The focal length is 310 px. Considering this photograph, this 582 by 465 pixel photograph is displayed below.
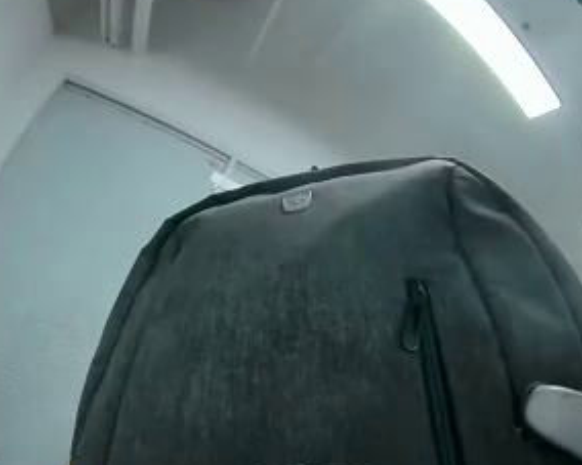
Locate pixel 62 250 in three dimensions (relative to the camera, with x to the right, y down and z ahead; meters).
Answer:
(-1.061, 0.030, 1.293)

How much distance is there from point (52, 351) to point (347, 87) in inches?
92.35

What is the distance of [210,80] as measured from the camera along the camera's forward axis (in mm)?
1843

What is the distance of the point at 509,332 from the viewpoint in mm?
138

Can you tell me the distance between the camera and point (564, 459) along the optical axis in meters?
0.08

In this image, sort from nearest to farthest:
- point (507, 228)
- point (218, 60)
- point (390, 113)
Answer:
point (507, 228)
point (218, 60)
point (390, 113)

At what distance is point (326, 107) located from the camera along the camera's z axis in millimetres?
2173

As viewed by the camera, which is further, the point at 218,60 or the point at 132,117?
the point at 218,60

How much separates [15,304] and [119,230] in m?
0.60

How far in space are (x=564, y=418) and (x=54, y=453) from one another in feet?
5.72

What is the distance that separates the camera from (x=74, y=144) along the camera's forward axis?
4.756 feet

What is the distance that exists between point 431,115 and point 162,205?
186.1 centimetres

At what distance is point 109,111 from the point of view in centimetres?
156.8

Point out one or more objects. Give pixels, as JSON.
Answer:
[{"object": "backpack", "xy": [300, 359]}]

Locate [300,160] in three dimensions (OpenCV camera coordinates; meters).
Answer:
(0.055, -0.443, 1.970)

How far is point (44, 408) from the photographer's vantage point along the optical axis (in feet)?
3.39

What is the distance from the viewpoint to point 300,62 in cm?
212.9

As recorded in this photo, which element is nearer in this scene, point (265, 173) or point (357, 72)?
point (265, 173)
